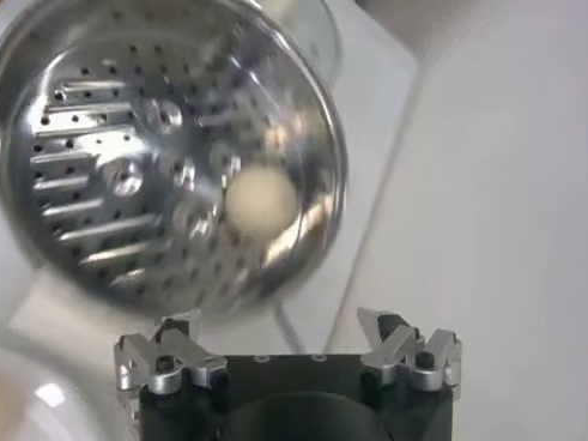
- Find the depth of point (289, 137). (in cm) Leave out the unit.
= 41.7
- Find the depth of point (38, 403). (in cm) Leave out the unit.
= 38.0
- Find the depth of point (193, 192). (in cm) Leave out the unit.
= 37.3
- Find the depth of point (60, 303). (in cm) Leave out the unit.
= 26.0
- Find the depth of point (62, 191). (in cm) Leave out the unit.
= 32.1
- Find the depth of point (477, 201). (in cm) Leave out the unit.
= 50.6
